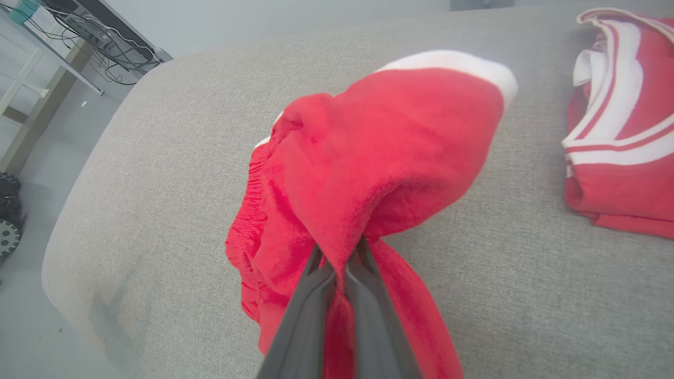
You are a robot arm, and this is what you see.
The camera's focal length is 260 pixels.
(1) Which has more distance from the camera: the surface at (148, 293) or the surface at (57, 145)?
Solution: The surface at (57, 145).
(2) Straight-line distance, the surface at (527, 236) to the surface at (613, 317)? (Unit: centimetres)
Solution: Roughly 6.1 cm.
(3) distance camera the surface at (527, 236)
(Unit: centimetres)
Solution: Roughly 16.6 cm.
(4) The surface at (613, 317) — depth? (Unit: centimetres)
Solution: Roughly 13.8 cm.
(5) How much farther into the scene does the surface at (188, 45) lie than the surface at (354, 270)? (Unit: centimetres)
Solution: Roughly 75.5 cm.
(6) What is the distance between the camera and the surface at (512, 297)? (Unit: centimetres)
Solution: Roughly 15.8 cm.
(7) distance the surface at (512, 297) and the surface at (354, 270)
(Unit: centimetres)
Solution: Roughly 13.7 cm.
